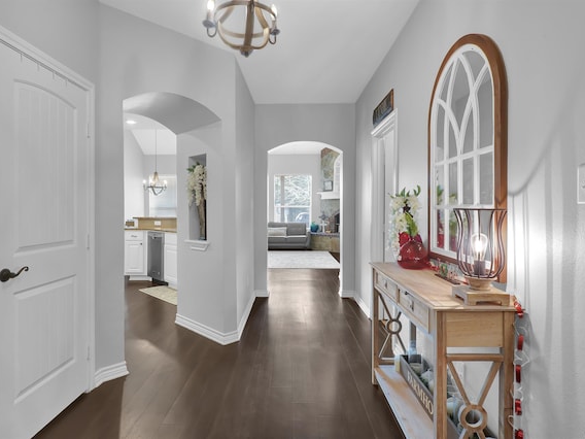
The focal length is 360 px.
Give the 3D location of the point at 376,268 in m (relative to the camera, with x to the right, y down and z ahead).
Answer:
(0.58, 0.34, 2.46)

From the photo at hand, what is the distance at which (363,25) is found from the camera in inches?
119

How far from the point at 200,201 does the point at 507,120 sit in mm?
2847

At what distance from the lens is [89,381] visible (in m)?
2.48

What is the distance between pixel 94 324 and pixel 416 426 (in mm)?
2210

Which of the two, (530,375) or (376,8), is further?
(376,8)

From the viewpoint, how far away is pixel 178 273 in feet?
13.0

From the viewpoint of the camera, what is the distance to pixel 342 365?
115 inches

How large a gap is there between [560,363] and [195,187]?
128 inches

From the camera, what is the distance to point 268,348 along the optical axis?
327 centimetres

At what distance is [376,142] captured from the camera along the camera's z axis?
4139 millimetres

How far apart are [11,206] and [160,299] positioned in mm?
3350

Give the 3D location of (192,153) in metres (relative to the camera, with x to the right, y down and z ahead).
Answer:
(-1.07, -0.71, 3.80)

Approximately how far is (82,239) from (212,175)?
140 cm

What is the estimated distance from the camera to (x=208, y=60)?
3.34 m

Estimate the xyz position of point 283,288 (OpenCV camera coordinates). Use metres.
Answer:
(-0.14, 1.11, 5.77)

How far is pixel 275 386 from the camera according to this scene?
8.41 feet

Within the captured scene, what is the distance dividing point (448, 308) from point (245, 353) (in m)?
2.15

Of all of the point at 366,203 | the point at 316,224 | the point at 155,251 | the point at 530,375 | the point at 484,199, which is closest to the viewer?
the point at 530,375

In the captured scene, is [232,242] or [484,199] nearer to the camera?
[484,199]

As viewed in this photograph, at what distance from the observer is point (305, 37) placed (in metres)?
3.22

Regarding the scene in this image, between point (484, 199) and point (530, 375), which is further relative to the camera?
point (484, 199)

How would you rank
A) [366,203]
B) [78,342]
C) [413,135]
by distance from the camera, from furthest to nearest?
[366,203] > [413,135] > [78,342]
